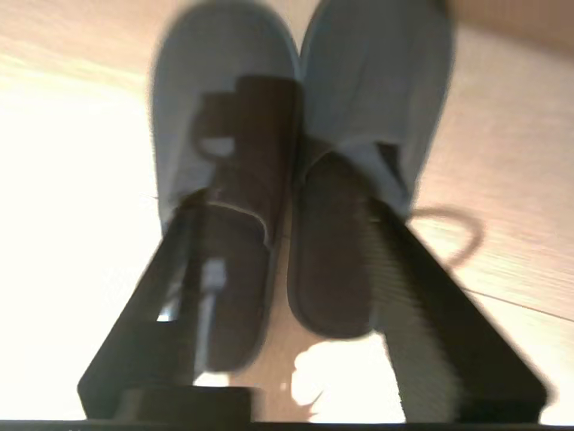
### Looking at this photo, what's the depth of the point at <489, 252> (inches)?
approx. 12.8 in

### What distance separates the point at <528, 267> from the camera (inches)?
approx. 12.9 in

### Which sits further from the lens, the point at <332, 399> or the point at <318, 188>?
the point at <332, 399>

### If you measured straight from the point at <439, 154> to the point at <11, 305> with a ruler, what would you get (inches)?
approx. 14.3 in

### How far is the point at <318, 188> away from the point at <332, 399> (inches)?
approx. 7.0 in

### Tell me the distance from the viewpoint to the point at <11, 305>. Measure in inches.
approx. 11.5 in

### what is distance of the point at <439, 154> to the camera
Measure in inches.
approx. 12.4 in

